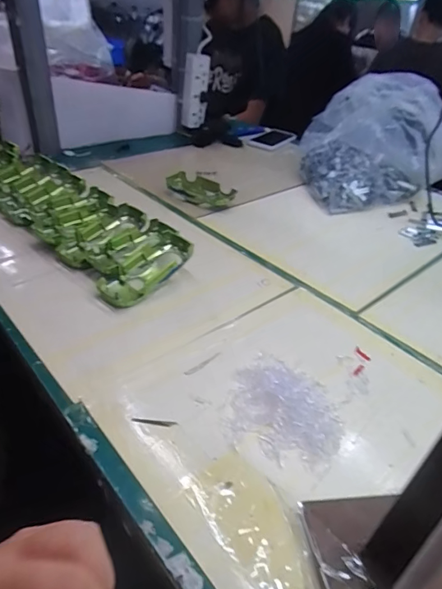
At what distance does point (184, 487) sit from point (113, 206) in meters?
0.455

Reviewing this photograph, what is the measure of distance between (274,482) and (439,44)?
220.0cm

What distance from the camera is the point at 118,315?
0.478 metres

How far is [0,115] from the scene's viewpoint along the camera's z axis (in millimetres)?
956

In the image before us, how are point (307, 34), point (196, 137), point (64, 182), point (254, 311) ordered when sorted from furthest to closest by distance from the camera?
point (307, 34), point (196, 137), point (64, 182), point (254, 311)

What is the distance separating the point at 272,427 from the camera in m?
0.370

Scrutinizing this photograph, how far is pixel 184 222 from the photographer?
664 millimetres

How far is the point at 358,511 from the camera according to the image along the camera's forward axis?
1.012ft

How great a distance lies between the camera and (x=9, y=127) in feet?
3.213

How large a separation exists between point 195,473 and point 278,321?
0.713 ft

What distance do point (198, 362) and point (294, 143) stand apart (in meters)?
0.811

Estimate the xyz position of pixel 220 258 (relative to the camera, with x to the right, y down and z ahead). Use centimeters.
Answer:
(0.0, -5.2, 58.7)

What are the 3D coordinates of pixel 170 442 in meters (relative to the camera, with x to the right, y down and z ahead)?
(-0.043, 0.127, 0.353)

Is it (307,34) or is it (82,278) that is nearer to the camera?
(82,278)

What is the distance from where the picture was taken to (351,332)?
48.7 centimetres

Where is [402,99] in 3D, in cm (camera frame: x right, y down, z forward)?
(34.8, -37.3, 78.4)

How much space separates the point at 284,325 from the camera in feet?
1.599

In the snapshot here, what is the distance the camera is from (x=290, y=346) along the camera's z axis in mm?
458

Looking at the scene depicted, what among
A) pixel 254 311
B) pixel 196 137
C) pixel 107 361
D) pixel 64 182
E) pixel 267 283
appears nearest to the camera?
pixel 107 361

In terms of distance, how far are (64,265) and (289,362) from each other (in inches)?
12.75

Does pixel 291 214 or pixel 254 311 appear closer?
pixel 254 311

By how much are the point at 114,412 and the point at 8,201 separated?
460 millimetres

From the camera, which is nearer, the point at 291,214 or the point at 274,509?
the point at 274,509
